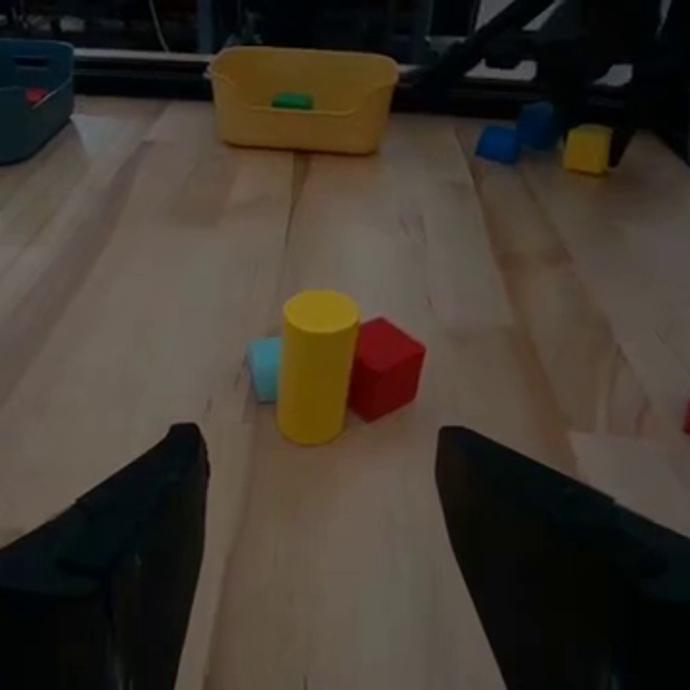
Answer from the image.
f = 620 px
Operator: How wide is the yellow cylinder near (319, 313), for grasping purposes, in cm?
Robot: It's about 2.7 centimeters across.
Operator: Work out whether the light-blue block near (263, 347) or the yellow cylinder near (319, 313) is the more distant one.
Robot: The light-blue block is farther.
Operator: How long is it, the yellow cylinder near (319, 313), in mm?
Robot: It comes to about 65 millimeters.
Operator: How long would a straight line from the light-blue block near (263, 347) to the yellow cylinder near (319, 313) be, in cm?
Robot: Around 5.5 centimeters.
